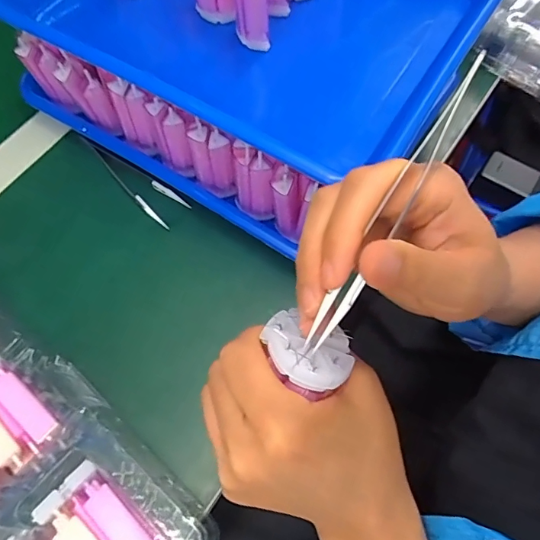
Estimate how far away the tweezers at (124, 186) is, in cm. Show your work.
Opposite edges: (80, 137), (190, 209)
Real span parallel to the image plane ≈ 11.2 cm
Span in pixels = √((190 − 80)² + (209 − 137)²) = 131 px
Focal length ≈ 450 px
Depth = focal length × real span / span in pixels = 450 × 11.2 / 131 = 38.5 cm
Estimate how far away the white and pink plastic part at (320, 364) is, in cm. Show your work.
Opposite edges: (262, 328), (348, 378)
Real span parallel to the image plane ≈ 4.3 cm
Span in pixels = √((348 − 262)² + (378 − 328)²) = 99 px
Depth = focal length × real span / span in pixels = 450 × 4.3 / 99 = 19.5 cm
